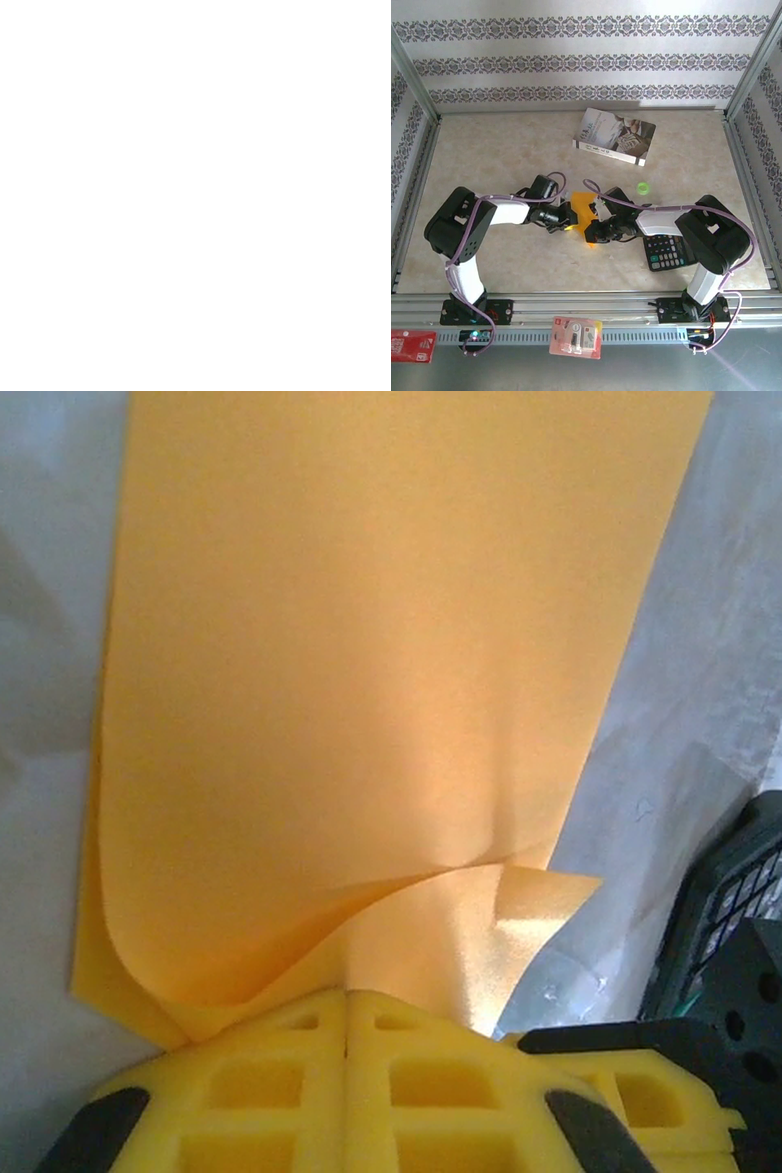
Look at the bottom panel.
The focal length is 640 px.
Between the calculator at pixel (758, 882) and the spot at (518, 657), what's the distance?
About 24.0 cm, straight-line.

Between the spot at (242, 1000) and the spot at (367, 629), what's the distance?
About 4.6 cm, straight-line.

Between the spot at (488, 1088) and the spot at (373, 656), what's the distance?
About 4.9 cm, straight-line.

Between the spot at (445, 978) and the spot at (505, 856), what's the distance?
About 2.5 cm, straight-line.

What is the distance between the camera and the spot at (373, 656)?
7.3 cm, roughly.

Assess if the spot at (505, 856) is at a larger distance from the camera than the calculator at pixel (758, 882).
no

